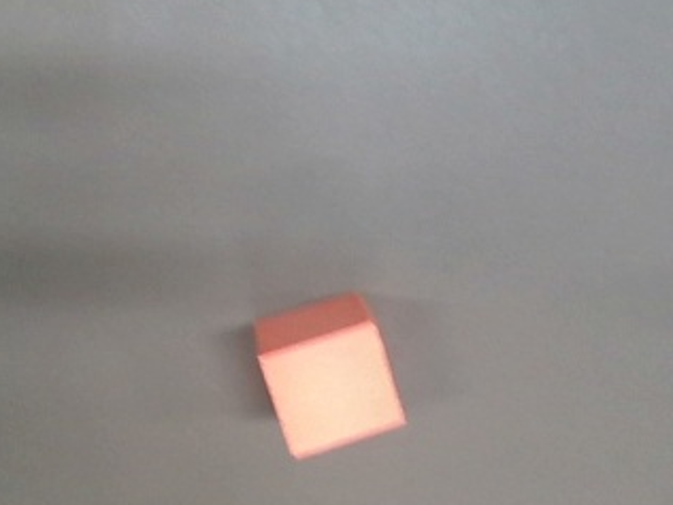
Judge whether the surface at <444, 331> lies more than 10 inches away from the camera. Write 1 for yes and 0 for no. 1
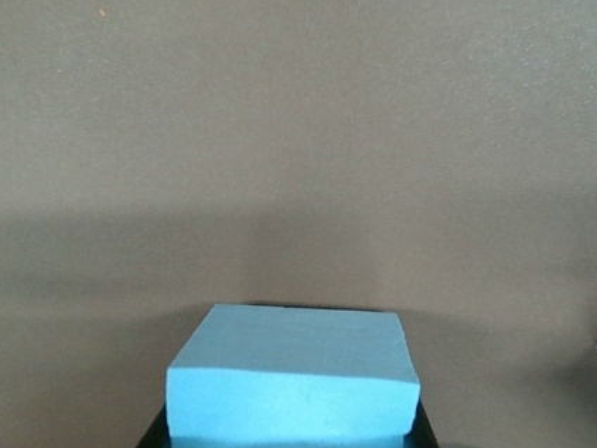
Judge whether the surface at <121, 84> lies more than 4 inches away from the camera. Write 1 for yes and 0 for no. 1
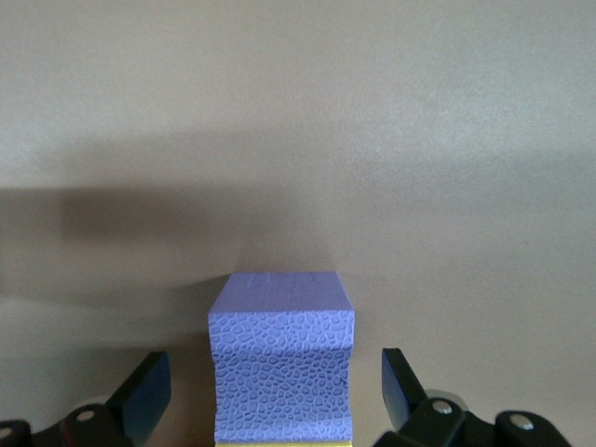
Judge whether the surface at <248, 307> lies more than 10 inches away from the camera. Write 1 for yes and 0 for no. 0
